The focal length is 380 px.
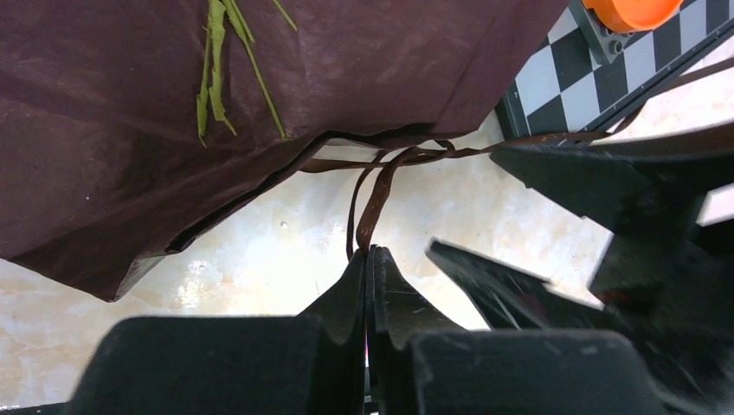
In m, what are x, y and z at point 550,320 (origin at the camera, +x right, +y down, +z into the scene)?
(0.064, 0.041, 0.135)

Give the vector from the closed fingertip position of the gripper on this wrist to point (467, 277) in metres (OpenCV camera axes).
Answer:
(0.044, 0.013, 0.023)

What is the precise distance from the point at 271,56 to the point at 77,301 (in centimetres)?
15.8

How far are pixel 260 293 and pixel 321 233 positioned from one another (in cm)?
5.2

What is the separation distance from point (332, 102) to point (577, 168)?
12.8 cm

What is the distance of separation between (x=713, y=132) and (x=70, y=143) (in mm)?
265

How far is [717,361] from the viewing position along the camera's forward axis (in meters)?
0.100

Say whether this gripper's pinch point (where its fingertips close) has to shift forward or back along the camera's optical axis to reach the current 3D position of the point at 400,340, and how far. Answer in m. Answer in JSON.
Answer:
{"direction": "back", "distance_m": 0.107}

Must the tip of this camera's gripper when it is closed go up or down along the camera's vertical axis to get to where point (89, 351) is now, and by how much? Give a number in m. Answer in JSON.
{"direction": "down", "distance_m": 0.057}

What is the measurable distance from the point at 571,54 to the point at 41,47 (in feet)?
0.985

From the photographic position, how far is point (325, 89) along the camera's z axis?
0.662ft

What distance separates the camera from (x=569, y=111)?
27.4 centimetres

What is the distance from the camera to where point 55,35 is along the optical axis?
0.503 ft

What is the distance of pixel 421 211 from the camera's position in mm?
264

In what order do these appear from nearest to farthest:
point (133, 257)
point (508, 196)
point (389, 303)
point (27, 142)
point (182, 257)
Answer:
point (389, 303), point (27, 142), point (133, 257), point (182, 257), point (508, 196)

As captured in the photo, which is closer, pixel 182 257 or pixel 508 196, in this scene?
pixel 182 257

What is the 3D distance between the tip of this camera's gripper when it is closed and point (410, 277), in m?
0.132

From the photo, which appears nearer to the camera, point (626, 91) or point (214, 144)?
point (214, 144)

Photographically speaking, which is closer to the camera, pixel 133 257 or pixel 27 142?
pixel 27 142

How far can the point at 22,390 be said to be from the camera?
186 mm

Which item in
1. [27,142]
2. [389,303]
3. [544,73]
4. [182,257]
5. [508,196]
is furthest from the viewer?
[508,196]

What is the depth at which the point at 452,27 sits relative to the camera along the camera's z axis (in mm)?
201

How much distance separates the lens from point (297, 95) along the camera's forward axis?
0.199 metres

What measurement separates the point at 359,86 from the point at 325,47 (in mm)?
27

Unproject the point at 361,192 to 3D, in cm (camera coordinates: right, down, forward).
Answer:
(-0.8, -1.0, 24.0)

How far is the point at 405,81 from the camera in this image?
0.205m

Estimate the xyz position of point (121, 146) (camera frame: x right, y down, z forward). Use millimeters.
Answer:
(-117, -28, 173)
